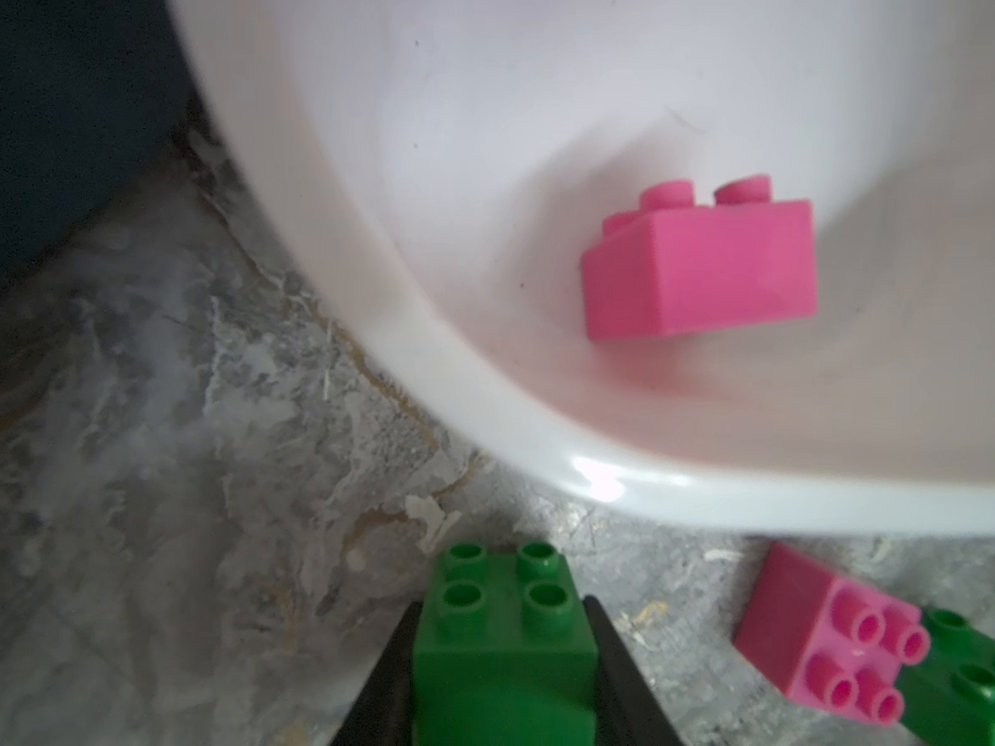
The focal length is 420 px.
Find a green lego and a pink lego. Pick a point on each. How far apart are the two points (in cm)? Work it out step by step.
Green lego: at (503, 643), depth ≈ 7.2 cm
Pink lego: at (831, 638), depth ≈ 10.5 cm
Offset in the image plane ≈ 8.5 cm
Depth offset = 10.5 − 7.2 = 3.3 cm
Total distance = √(offset in the image plane² + depth offset²) = √(8.5² + 3.3²) = 9.1 cm
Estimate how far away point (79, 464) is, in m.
0.085
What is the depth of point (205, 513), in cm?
9.1
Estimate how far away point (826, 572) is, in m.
0.106
